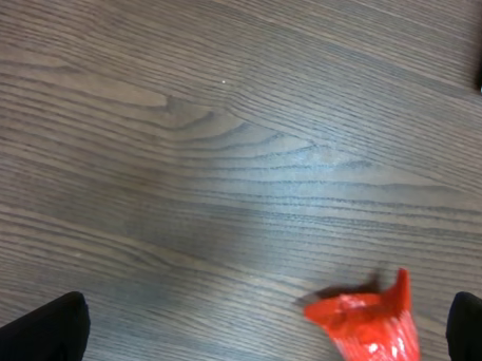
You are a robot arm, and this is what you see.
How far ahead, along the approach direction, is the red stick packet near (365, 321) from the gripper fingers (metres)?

about 0.140 metres

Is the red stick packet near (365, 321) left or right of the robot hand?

right

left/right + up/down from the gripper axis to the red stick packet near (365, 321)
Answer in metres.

0.087 metres right, 0.153 metres down

